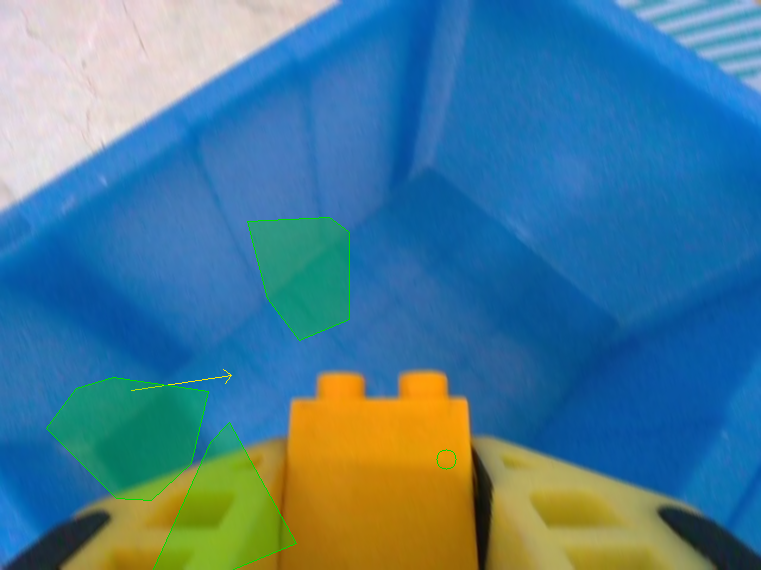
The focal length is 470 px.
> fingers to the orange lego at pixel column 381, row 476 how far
18 mm
